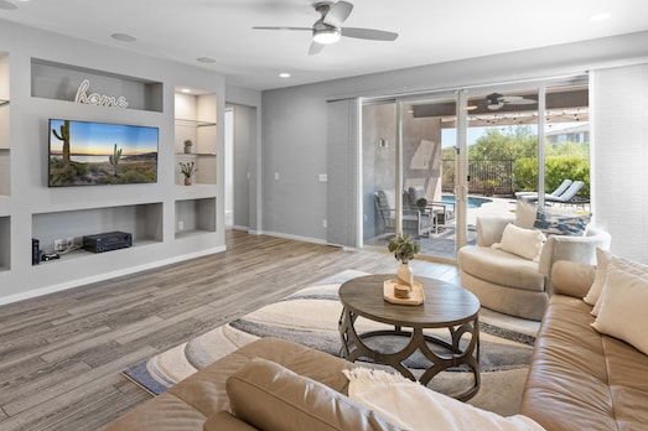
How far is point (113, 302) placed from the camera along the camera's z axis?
11.9ft

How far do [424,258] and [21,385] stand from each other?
15.4ft

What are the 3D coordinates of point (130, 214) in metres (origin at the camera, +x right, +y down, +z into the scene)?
(-2.56, -0.01, 4.97)

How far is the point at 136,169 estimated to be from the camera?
4.54m

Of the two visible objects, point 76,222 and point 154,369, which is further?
point 76,222

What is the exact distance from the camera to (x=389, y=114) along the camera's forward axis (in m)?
5.95

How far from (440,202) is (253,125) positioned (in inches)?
144

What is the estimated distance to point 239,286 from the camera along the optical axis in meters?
4.20

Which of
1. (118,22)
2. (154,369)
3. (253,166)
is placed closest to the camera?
(154,369)

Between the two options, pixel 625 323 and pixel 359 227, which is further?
pixel 359 227

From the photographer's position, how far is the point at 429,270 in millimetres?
5065

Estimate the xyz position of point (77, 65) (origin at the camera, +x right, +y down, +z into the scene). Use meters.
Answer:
(-2.67, -1.63, 3.96)

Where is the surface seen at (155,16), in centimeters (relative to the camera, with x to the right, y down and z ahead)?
(-155, -183, 339)

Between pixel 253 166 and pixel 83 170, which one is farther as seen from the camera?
pixel 253 166

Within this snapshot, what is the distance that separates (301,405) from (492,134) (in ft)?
16.4

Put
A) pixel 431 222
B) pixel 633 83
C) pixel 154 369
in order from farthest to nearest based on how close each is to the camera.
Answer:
1. pixel 431 222
2. pixel 633 83
3. pixel 154 369

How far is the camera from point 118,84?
15.2ft

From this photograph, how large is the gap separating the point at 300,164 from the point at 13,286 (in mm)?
4374

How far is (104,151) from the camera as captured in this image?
13.7 ft

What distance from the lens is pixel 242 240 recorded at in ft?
21.9

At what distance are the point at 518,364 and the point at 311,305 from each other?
1.68m

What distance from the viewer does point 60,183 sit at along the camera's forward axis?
3.83 meters

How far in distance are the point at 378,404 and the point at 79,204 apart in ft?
13.7
